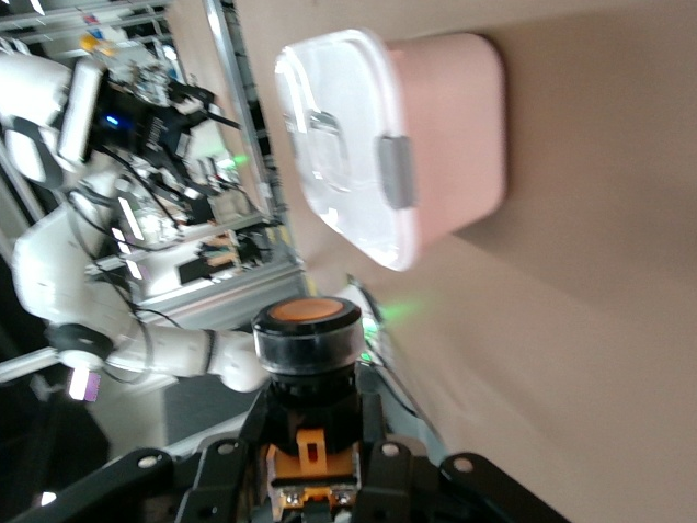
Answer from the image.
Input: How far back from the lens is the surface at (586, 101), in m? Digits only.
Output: 0.344
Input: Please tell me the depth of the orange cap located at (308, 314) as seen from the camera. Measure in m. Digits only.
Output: 0.141
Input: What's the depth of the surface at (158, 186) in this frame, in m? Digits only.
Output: 0.545
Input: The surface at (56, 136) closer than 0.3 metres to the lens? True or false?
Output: False
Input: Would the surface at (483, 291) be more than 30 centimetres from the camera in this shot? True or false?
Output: True
